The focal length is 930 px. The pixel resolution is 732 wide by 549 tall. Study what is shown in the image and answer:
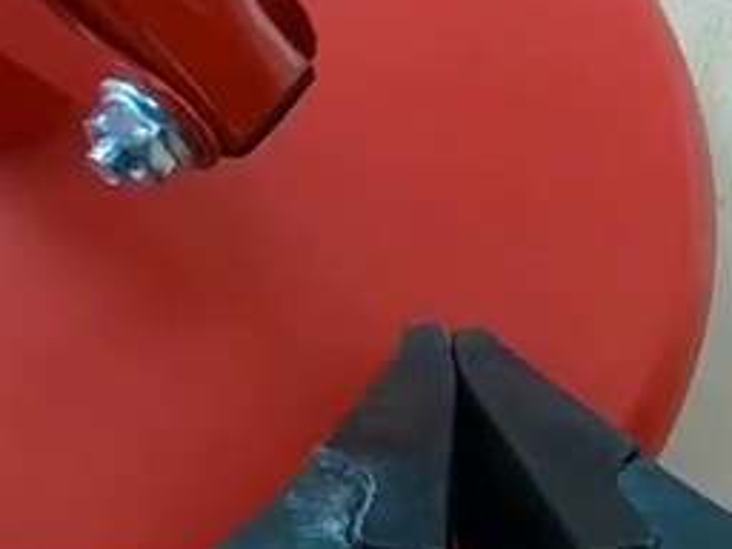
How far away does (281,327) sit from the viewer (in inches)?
4.24

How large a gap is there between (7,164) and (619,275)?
0.075 metres

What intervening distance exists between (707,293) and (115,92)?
0.075 meters

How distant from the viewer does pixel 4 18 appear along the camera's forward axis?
78 mm

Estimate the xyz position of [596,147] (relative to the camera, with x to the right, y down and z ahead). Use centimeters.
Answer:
(2.9, -1.6, 11.6)

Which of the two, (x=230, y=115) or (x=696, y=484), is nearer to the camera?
(x=230, y=115)

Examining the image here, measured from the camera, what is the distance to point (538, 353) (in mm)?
109

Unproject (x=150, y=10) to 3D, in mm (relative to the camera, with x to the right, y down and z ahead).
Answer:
(-18, -22, 76)

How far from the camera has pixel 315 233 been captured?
11.1cm

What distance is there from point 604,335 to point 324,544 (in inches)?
2.30

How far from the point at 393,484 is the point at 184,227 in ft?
0.170

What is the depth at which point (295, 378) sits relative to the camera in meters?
0.106

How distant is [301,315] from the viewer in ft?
0.355

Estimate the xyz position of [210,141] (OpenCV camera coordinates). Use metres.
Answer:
(-0.014, -0.012, 0.084)

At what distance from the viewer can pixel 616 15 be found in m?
0.122

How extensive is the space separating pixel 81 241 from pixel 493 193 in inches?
1.96

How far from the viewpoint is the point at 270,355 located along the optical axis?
107 mm

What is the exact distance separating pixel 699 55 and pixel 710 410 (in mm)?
55

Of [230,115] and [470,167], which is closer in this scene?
[230,115]

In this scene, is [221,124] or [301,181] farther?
[301,181]

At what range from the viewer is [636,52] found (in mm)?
120
